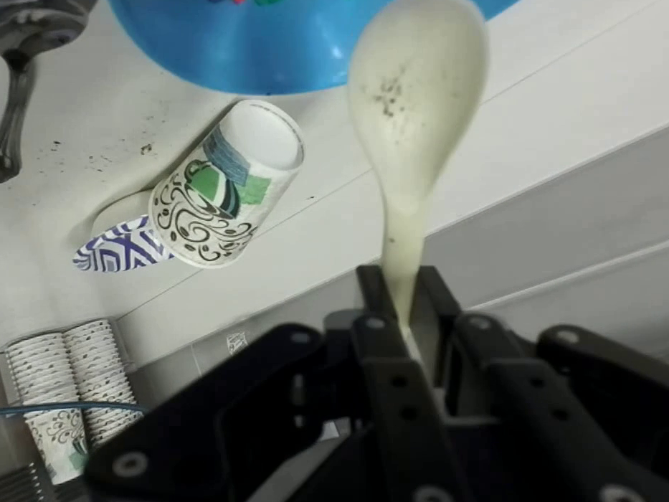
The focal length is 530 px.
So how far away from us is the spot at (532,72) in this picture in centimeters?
55.3 centimeters
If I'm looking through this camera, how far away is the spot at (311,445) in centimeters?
12.2 centimeters
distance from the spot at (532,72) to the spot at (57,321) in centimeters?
77.0 centimeters
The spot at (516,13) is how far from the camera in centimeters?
39.6 centimeters
